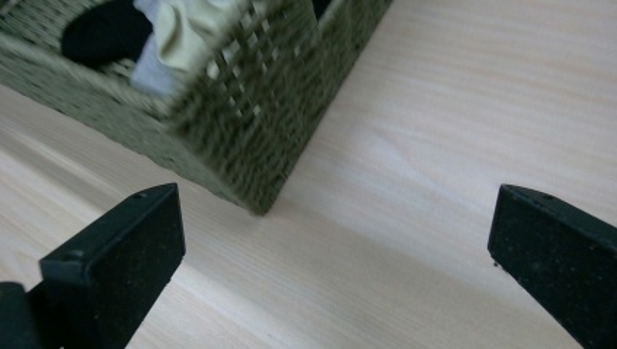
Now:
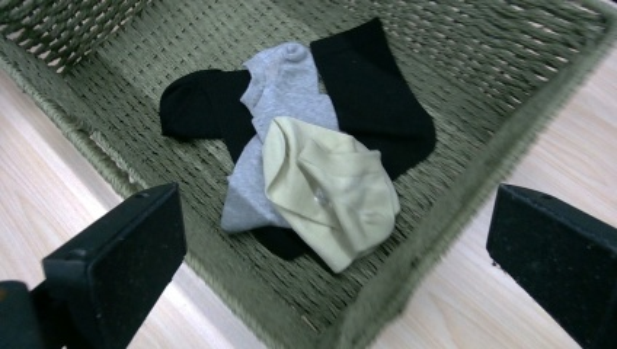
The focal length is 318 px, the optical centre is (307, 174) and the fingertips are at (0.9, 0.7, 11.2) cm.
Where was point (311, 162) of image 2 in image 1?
[200, 14]
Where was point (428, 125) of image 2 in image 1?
out of view
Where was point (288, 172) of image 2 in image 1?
[183, 38]
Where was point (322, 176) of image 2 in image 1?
[213, 23]
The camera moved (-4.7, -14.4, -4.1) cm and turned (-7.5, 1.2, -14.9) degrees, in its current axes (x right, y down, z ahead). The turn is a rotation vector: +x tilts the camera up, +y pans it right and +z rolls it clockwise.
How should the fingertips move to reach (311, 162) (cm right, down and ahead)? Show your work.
Same point in image 1: (200, 14)
Lens distortion: small
With the camera's turn undone = (200, 14) rotated by (7.5, -1.2, 14.9) degrees = (238, -69)
Disparity in y = -69 - 162 = -231 px
Pixels from centre = -69 - 174 = -243 px
Depth = (focal length * move down - pixels from centre * move ahead) / disparity = (318 * (-14.4) - (-243) * (-4.1)) / (-231) = (-4579.2 - 996.3) / (-231) = -5575.5 / (-231) = 24.1 cm
Right of the camera = (x - centre x) * depth / focal length = (311 - 307) * 24.1 / 318 = 0.3 cm
Down from the camera = (y - centre y) * depth / focal length = (162 - 174) * 24.1 / 318 = -0.9 cm
Offset = (right, down, depth) - fingertips = (0.3, -0.9, 24.1) - (0.9, 0.7, 11.2) = (-0.6, -1.6, 12.9) cm
Between the fingers? no
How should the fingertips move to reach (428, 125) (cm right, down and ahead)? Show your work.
Same point in image 1: out of view, so can't triangulate
Depth: about 28.0 cm
Right of the camera = (x - centre x) * depth / focal length = (428 - 307) * 28.0 / 318 = 10.7 cm
Down from the camera = (y - centre y) * depth / focal length = (125 - 174) * 28.0 / 318 = -4.3 cm
Offset = (right, down, depth) - fingertips = (10.7, -4.3, 28.0) - (0.9, 0.7, 11.2) = (9.8, -5.0, 16.8) cm
Between the fingers? no
